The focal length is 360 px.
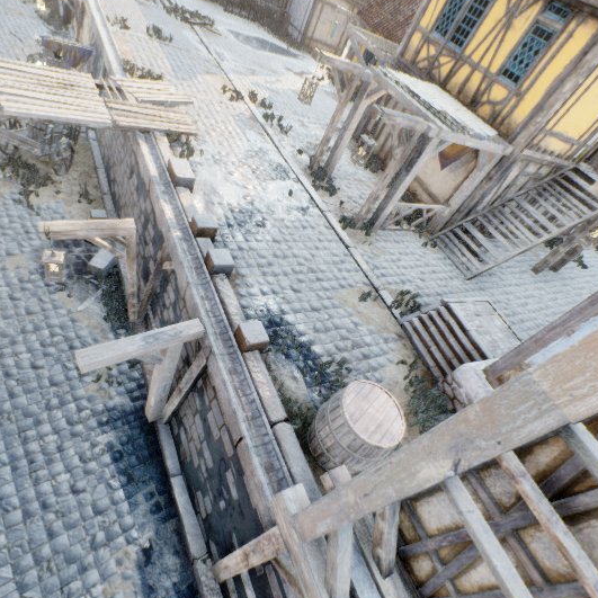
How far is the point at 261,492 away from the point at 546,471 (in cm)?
325

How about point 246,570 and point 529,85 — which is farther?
point 529,85

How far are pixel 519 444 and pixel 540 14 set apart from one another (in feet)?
38.7

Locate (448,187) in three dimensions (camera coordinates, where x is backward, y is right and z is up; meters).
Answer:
(-11.62, 4.69, 3.50)

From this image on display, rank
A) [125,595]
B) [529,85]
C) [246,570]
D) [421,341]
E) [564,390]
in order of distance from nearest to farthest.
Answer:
[564,390]
[246,570]
[125,595]
[421,341]
[529,85]

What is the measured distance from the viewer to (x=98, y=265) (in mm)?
9369

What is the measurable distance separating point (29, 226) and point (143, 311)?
179 inches

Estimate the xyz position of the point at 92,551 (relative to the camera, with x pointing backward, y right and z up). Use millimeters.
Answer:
(-5813, -3460, -4228)

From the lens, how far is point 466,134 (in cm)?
903

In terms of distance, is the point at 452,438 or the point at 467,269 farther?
the point at 467,269

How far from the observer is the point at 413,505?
3.50m

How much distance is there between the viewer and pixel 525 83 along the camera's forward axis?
31.6ft

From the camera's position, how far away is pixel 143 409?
781 cm

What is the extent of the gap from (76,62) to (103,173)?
351cm

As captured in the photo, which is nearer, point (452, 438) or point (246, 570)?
point (452, 438)

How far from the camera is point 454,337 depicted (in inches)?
298

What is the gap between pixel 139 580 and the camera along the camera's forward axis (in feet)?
18.8

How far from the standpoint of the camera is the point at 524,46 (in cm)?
960

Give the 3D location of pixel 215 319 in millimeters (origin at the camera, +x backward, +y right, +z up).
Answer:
(-6042, -1420, -346)

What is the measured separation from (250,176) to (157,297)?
409 cm

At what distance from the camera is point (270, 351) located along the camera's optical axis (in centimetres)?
608

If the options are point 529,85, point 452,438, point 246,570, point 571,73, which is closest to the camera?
point 452,438

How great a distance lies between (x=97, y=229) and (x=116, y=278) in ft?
12.6
